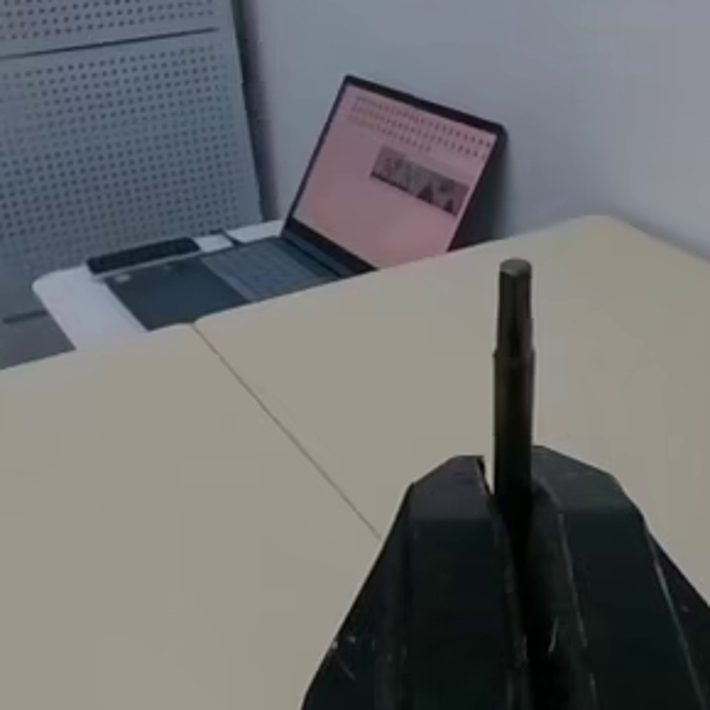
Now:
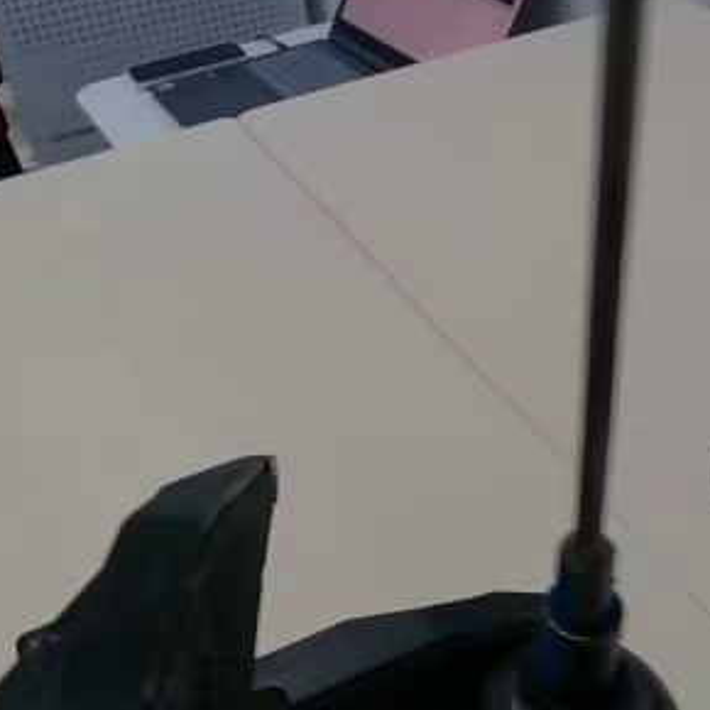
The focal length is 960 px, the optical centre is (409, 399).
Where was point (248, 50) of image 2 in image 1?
[203, 245]
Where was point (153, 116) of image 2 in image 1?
[107, 308]
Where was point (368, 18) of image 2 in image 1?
[319, 219]
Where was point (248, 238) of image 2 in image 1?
[201, 448]
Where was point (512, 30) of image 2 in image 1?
[455, 241]
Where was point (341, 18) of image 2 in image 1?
[293, 217]
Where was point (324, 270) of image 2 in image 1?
[275, 483]
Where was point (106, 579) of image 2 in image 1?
on the gripper
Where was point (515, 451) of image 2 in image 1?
hidden
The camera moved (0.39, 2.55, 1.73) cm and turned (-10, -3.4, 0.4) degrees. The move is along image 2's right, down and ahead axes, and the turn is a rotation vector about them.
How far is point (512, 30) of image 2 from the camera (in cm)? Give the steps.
Match in image 1: (455, 241)
Lens distortion: small
Without the rotation = (455, 241) rotated by (10, 3.4, -0.4) degrees = (514, 60)
Parallax in y = 60 − 30 = 30 px
Pixels from centre = 60 − 399 = -339 px
Depth = (focal length × move down − pixels from centre × move ahead) ÷ parallax = (960 × 2.55 − (-339) × 1.73) ÷ 30 = (2448 − (-586.47)) ÷ 30 = 3034.47 ÷ 30 = 101.1 cm
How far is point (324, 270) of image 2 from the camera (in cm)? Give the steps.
Match in image 1: (275, 483)
Lens distortion: small
Without the rotation = (275, 483) rotated by (10, 3.4, -0.4) degrees = (333, 316)
Parallax in y = 316 − 270 = 46 px
Pixels from centre = 316 − 399 = -83 px
Depth = (focal length × move down − pixels from centre × move ahead) ÷ parallax = (960 × 2.55 − (-83) × 1.73) ÷ 46 = (2448 − (-143.59)) ÷ 46 = 2591.59 ÷ 46 = 56.3 cm
